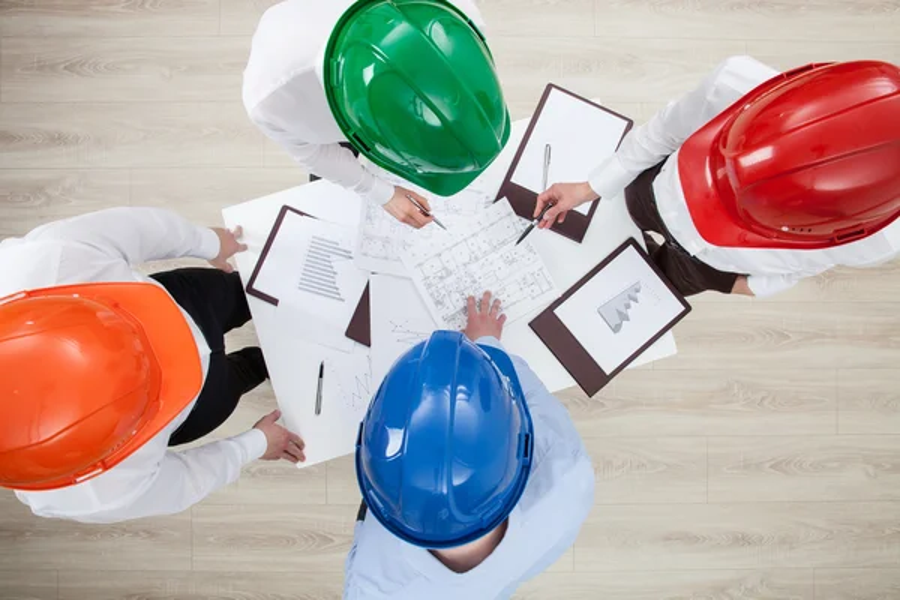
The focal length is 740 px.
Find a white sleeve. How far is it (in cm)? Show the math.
Position in the image: (134, 234)
Endpoints: (32, 231), (218, 240)
Apparent size = sqrt((218 - 32)**2 + (240 - 231)**2) = 186 px
Actual size ~ 36.5 cm
Depth = focal length * actual size / apparent size = 740 * 36.5 / 186 = 145.2 cm
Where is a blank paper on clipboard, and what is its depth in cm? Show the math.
Position in the image: (569, 143)
Endpoints: (519, 185), (606, 111)
Apparent size = sqrt((606 - 519)**2 + (185 - 111)**2) = 114 px
Actual size ~ 25.4 cm
Depth = focal length * actual size / apparent size = 740 * 25.4 / 114 = 164.9 cm
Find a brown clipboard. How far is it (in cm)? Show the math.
Position in the image: (573, 345)
Endpoints: (558, 360), (659, 270)
Apparent size = sqrt((659 - 558)**2 + (360 - 270)**2) = 135 px
Actual size ~ 29.6 cm
Depth = focal length * actual size / apparent size = 740 * 29.6 / 135 = 162.3 cm
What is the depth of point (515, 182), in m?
1.652
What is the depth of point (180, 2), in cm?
220.2
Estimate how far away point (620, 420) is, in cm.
217.5
